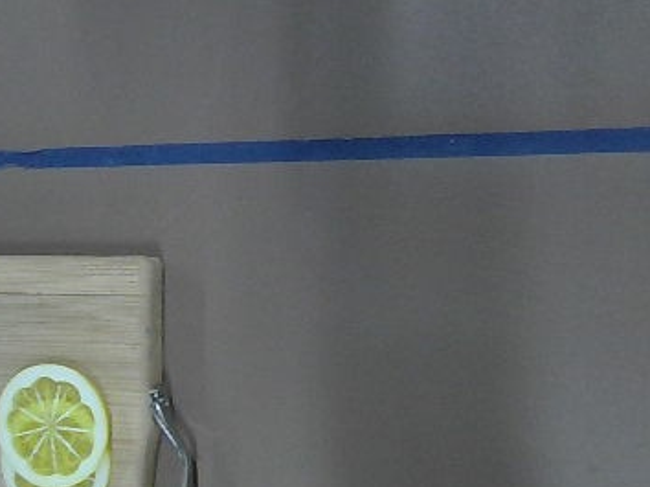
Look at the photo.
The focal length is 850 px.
Give me the range from the camera to pixel (67, 234). 16.6 inches
Pixel (57, 226) is how far from the camera? 16.7 inches
I'd like the distance from the camera to pixel (641, 328). 14.0 inches
Find the distance between pixel (351, 484) and the camera. 15.1 inches
